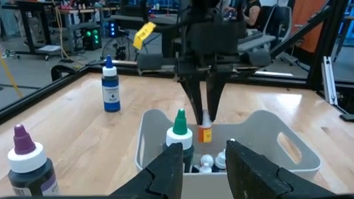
fingertips to the bigger green-topped bottle near (x=180, y=124) along approach axis (metres) ... 0.12
